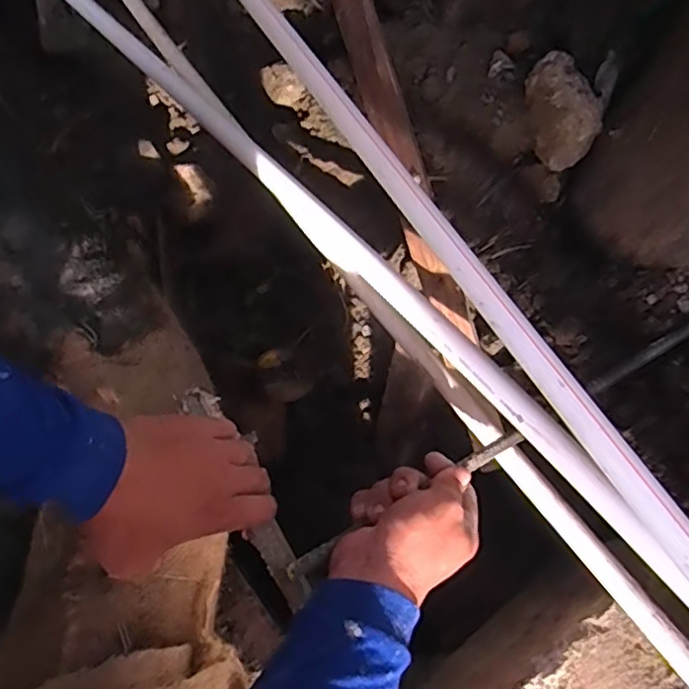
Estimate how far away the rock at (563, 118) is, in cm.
66.4
